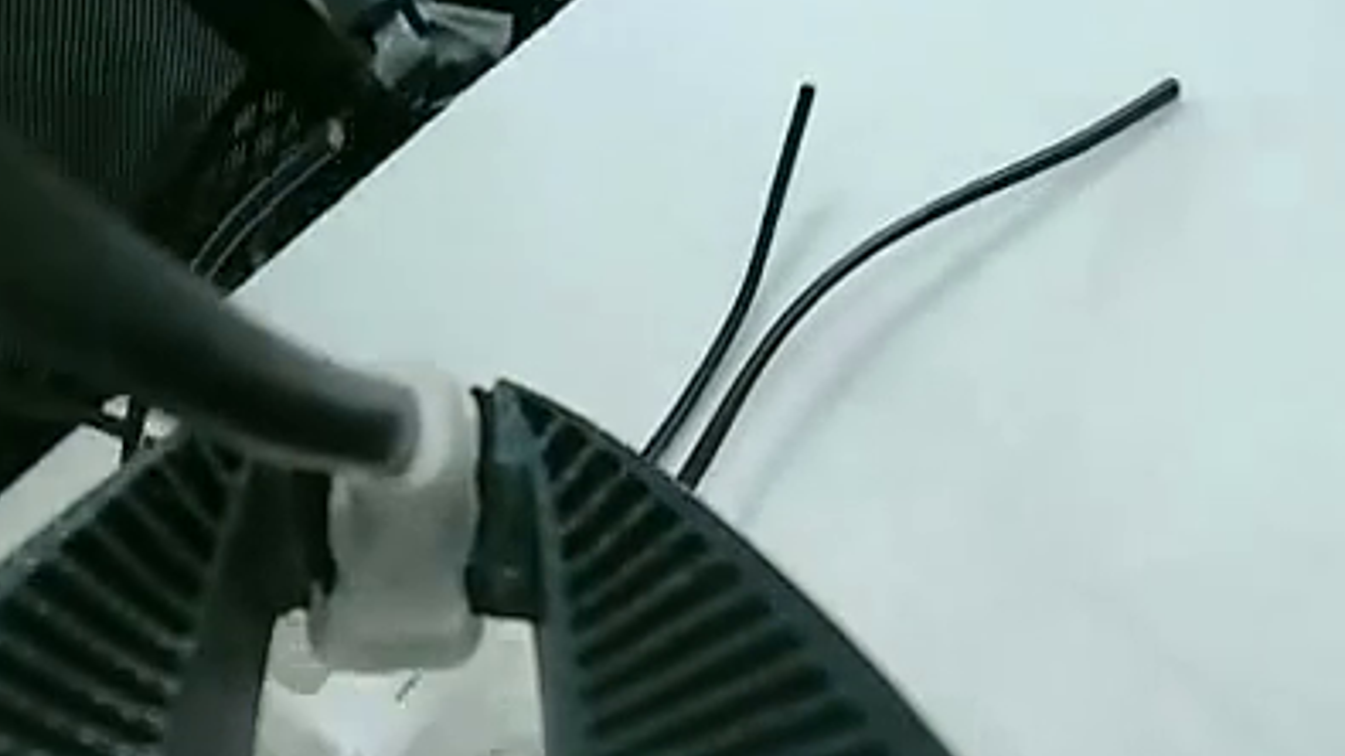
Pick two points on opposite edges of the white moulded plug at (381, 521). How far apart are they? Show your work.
Real span ~ 1.2 cm
Edge pixels: (328, 521), (475, 521)
Apparent span = 475 - 328 = 147 px
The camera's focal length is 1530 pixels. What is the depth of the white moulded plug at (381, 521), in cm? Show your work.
Distance from the camera = focal length * real span / apparent span = 1530 * 1.2 / 147 = 12.5 cm
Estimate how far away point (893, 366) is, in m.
0.302
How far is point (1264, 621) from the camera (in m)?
0.233
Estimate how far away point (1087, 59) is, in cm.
32.2
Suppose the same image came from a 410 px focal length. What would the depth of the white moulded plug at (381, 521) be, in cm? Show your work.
Distance from the camera = focal length * real span / apparent span = 410 * 1.2 / 147 = 3.3 cm
